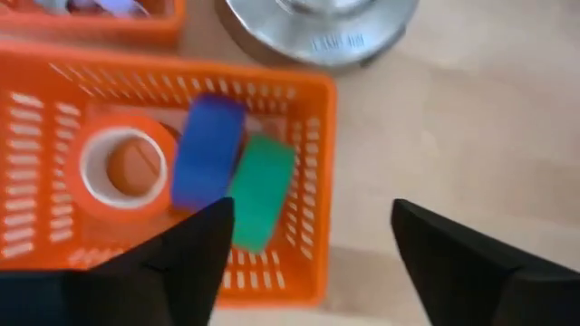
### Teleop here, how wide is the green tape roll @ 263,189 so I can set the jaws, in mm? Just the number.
25

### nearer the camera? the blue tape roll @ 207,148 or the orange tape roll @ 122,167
blue tape roll

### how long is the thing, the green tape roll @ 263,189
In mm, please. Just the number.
54

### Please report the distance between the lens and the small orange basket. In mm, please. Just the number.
160

